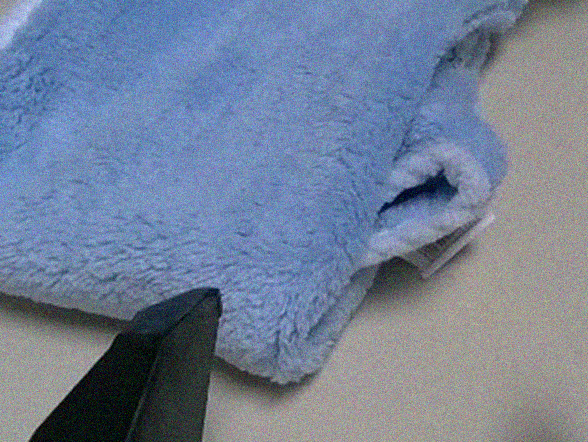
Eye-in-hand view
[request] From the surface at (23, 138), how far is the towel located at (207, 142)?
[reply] 5.2 cm
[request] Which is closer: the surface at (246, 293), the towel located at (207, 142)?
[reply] The surface at (246, 293)
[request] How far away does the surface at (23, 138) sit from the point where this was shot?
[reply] 20.8 cm
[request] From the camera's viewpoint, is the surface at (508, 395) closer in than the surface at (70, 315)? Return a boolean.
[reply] True
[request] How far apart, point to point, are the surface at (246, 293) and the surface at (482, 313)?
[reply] 6.4 cm
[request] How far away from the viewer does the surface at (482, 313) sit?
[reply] 18.7 cm
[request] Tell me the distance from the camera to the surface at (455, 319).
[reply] 18.7 cm
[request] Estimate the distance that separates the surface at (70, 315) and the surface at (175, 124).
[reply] 5.7 cm
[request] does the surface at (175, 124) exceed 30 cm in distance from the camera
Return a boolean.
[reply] False
